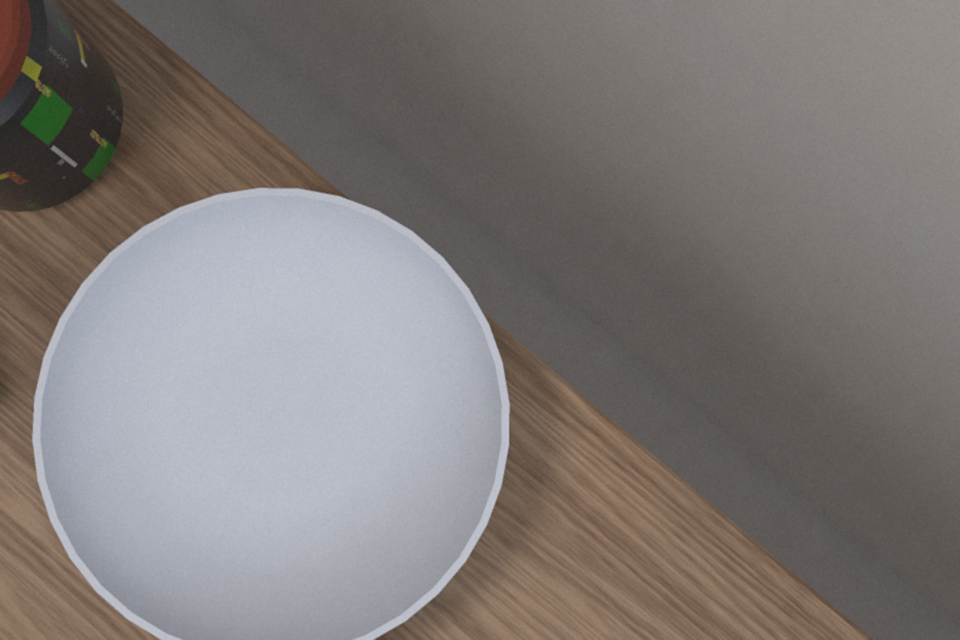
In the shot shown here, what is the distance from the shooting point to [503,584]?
532 millimetres

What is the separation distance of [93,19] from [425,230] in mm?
843

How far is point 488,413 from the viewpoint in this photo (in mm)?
506

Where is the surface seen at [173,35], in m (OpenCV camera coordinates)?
(-0.345, -0.321, 1.405)

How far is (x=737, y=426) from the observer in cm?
129.3

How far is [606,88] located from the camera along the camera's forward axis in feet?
2.329

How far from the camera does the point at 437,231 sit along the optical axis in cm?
138.9

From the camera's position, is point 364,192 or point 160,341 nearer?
point 160,341

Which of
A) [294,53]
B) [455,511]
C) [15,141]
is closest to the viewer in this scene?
[15,141]

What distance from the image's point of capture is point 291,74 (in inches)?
55.27

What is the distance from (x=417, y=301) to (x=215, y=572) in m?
0.140

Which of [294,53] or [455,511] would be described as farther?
[294,53]

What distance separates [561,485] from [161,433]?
172 mm

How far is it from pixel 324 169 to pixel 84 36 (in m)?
0.889

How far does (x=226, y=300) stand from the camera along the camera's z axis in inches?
21.00

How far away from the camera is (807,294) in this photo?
2.504 feet

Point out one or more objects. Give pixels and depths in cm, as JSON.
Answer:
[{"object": "bowl", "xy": [271, 421], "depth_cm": 53.3}]

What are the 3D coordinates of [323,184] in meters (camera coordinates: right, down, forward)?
(-0.069, -0.060, 0.549)
